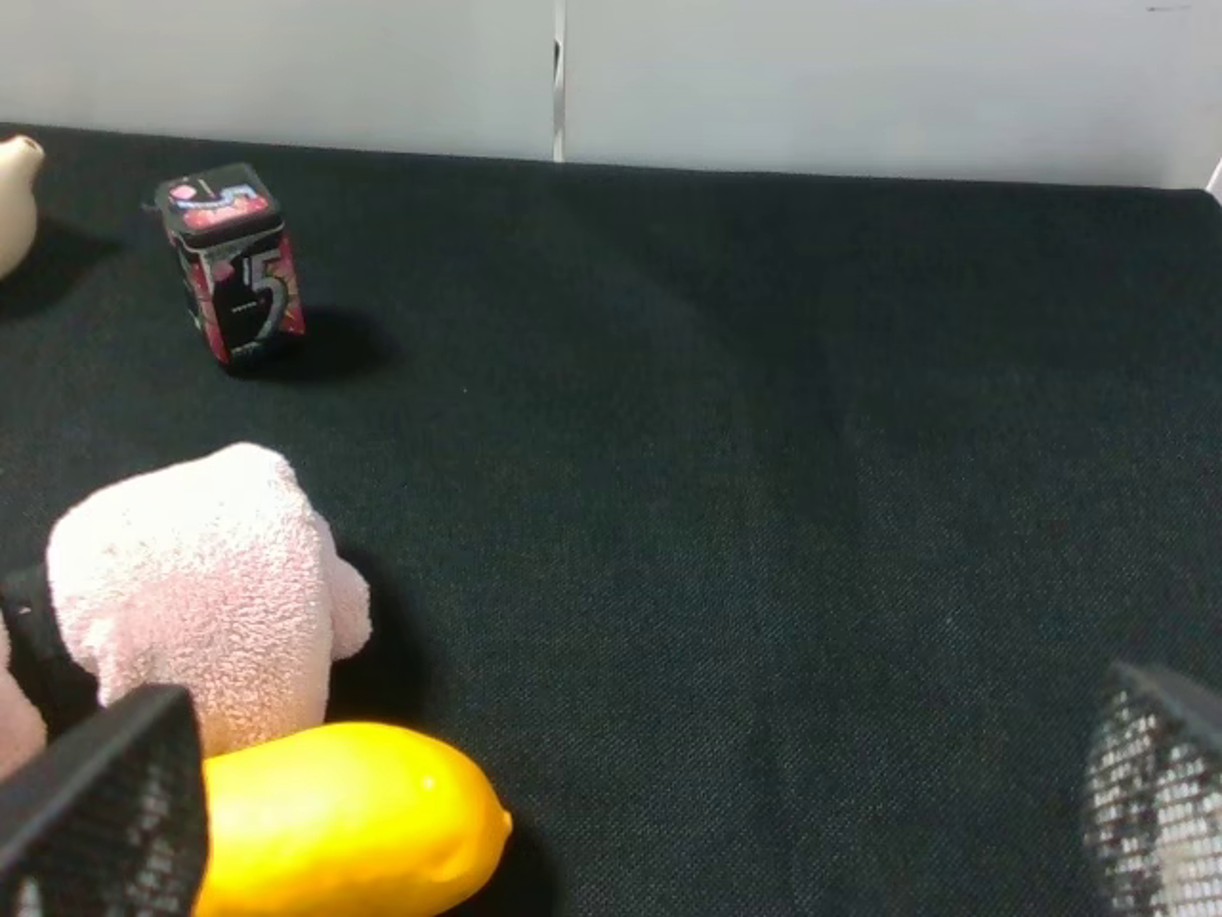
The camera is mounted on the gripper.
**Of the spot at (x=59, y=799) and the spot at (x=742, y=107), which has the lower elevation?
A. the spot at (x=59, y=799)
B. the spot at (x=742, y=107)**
B

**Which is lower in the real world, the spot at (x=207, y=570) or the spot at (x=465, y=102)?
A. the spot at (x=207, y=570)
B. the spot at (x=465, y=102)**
B

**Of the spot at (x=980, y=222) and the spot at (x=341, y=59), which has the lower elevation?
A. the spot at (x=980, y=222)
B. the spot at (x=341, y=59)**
A

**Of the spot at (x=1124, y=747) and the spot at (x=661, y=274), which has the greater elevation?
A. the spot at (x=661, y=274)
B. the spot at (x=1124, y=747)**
B

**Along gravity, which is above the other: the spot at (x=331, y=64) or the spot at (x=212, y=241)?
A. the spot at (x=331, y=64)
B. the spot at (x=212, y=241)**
B

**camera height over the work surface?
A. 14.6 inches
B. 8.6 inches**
A

